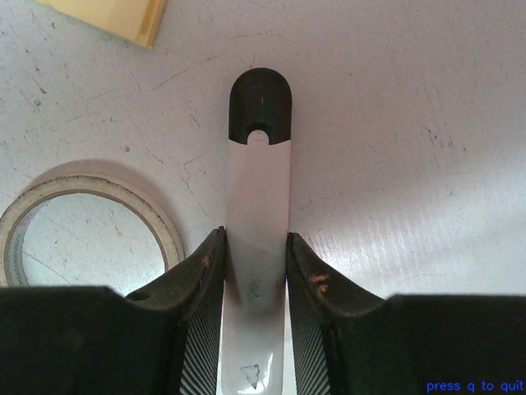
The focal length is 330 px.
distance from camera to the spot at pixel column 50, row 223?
Depth: 16.1 centimeters.

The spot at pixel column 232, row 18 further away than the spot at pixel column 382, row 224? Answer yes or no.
no

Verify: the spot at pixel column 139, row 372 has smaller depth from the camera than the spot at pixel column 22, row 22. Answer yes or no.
yes

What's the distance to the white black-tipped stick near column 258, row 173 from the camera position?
The depth is 13.4 centimeters.

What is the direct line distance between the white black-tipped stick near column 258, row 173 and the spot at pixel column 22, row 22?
Looks like 12.4 centimeters.

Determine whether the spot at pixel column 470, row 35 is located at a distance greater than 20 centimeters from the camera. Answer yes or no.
no

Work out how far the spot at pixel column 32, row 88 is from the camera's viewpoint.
14.8 centimeters, roughly.

